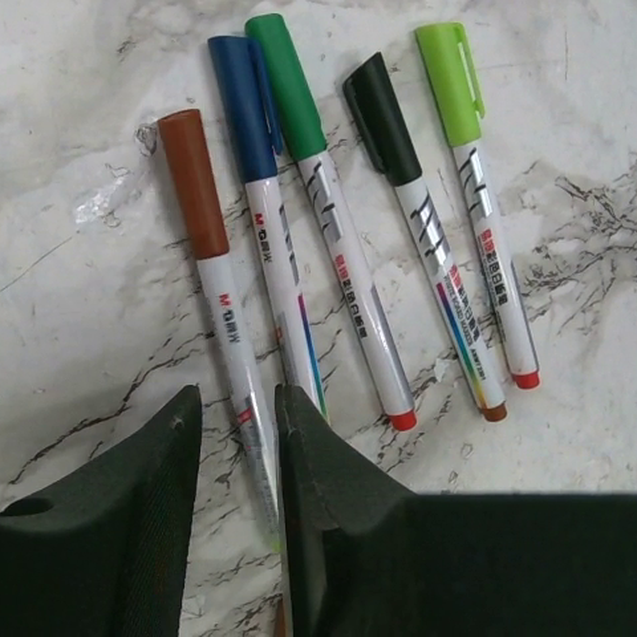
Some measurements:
Q: How much distance lies between the blue cap located at [235, 52] and the green pen cap located at [442, 43], point to point, in inches?
A: 3 in
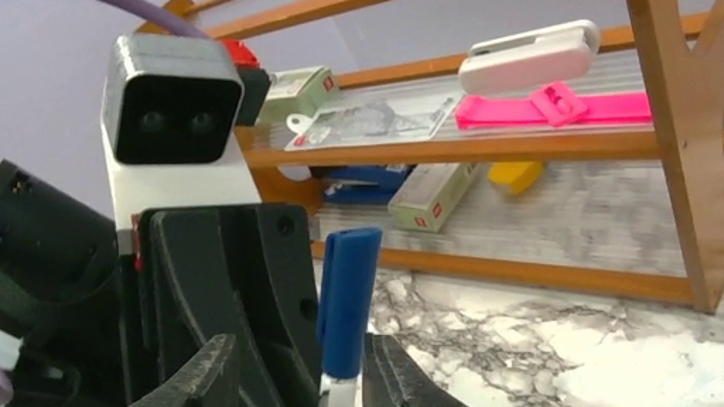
Q: How much distance lies between the wooden rack located at [690, 142] and the blue cap located at [354, 245], point to point, in inches?
A: 12 in
